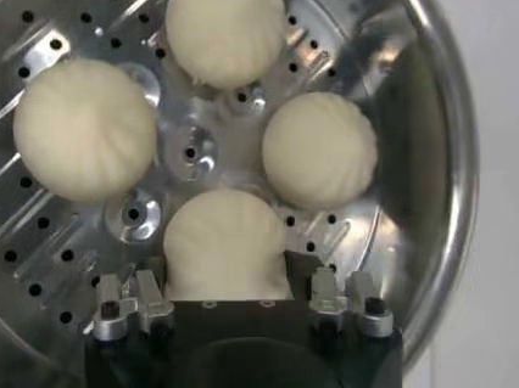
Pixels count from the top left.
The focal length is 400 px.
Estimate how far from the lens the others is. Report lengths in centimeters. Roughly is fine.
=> 19
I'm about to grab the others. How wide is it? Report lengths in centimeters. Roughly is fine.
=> 7
